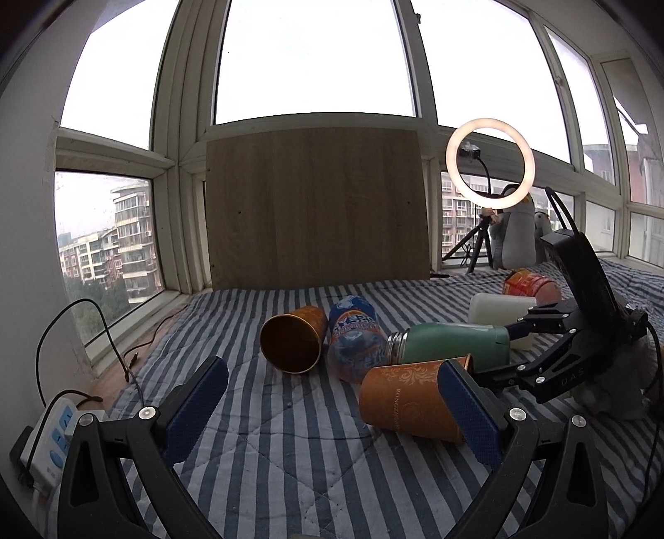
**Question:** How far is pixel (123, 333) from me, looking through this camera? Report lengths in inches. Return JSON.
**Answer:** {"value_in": 14.0}

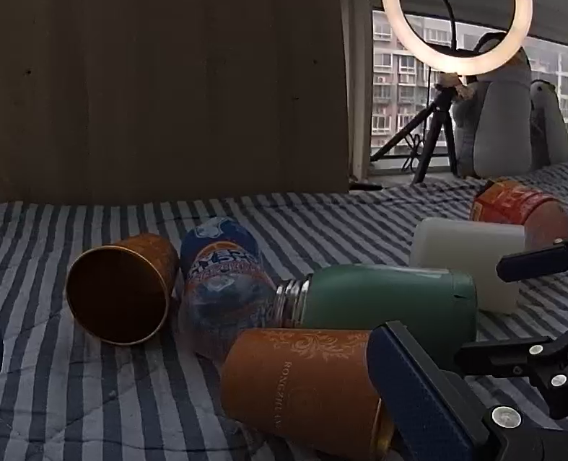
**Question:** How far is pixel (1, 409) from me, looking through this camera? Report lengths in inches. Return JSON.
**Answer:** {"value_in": 8.0}

